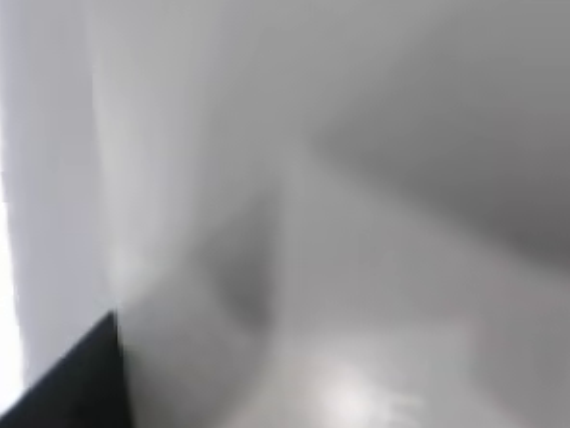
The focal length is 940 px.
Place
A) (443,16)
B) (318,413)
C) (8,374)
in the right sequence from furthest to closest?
(8,374), (318,413), (443,16)

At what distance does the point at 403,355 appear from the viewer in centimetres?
10.2

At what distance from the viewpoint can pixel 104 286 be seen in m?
0.206

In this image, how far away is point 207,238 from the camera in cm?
10.1

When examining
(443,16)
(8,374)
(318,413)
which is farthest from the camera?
(8,374)

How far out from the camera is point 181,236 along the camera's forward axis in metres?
0.101

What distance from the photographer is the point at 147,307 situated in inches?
4.21

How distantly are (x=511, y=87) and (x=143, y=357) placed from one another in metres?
0.051

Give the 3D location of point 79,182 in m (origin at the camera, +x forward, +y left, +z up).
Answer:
(0.196, 0.041, 0.007)

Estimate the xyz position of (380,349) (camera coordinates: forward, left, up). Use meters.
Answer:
(0.102, -0.010, -0.015)

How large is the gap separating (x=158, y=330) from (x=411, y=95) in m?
0.041

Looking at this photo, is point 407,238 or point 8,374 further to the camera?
point 8,374

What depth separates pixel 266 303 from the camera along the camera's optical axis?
10.2 centimetres

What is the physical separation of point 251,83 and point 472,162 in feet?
0.075

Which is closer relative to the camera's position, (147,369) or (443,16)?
(443,16)

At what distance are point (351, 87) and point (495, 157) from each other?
1.6 centimetres

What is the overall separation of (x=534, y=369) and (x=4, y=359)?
0.498 ft

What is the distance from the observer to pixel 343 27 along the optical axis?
8.8 cm

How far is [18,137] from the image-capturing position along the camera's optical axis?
7.69 inches

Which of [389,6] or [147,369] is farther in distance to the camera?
[147,369]

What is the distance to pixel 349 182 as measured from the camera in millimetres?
94

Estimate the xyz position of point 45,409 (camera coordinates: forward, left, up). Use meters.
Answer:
(0.096, 0.023, -0.019)
